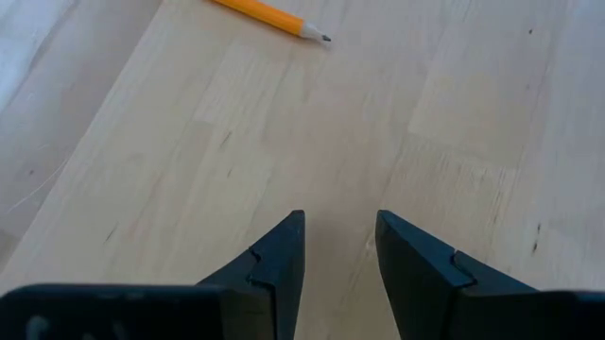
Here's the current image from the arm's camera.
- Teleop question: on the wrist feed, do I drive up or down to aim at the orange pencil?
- Up.
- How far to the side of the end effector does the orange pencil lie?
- 18 mm to the left.
